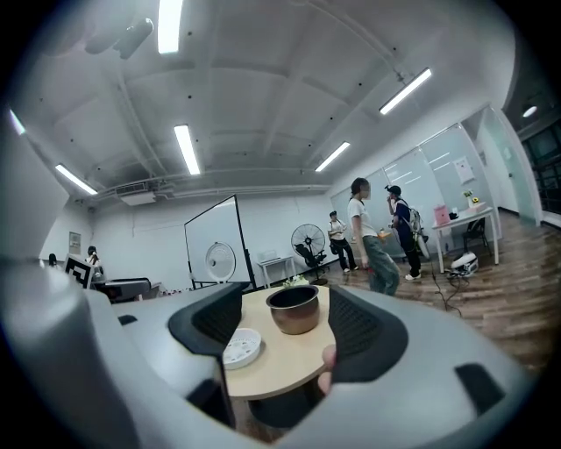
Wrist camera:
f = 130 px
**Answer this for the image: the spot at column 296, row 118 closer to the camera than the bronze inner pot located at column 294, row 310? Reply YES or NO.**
NO

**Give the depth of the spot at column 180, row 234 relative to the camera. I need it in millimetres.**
approximately 2922 mm

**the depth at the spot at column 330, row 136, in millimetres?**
approximately 2987 mm

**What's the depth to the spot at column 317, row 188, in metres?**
approximately 4.486 m

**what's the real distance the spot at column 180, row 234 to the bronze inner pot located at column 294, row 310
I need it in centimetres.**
approximately 373.8 cm

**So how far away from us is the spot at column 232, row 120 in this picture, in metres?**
approximately 2.299 m

